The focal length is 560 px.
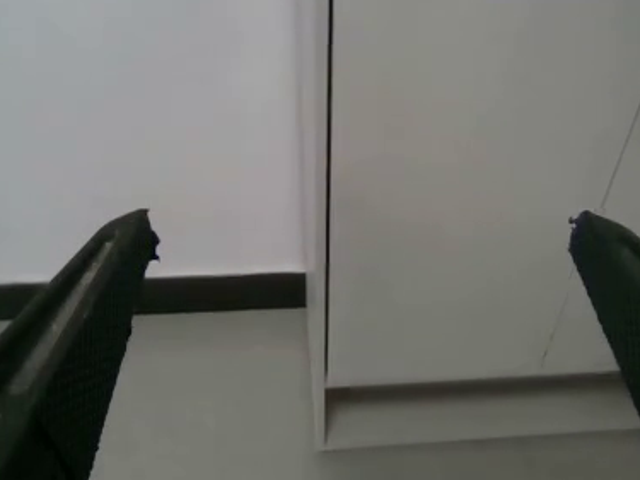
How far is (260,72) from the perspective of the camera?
0.60 meters

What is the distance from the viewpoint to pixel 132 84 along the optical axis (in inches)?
23.65

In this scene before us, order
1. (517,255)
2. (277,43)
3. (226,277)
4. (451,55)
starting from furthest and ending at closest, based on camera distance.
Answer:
(226,277), (277,43), (517,255), (451,55)

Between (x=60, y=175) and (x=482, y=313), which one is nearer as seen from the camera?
(x=482, y=313)

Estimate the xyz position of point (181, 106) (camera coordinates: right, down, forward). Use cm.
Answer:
(-15.6, -14.9, 61.8)

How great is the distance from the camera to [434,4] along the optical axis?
0.34 meters

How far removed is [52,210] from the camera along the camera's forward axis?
67.9cm

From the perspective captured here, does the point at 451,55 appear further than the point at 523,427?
No

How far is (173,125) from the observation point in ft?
2.07

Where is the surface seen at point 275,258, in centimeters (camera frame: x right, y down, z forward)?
(-6.2, 2.5, 74.9)

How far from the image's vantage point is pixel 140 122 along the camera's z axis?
62.5 centimetres

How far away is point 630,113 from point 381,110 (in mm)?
185

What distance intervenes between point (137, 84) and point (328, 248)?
0.31 m

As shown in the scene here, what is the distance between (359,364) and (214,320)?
30.0cm

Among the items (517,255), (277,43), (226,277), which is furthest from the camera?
(226,277)

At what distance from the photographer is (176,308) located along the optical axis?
2.537 ft

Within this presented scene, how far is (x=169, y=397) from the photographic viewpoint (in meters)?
0.69

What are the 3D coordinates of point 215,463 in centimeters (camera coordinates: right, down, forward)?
(-12.1, 25.6, 62.6)

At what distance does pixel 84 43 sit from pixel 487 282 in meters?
0.47

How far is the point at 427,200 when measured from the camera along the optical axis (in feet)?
1.39

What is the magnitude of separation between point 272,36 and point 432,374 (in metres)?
0.39

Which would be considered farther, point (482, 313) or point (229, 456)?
point (229, 456)

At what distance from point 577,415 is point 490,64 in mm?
505
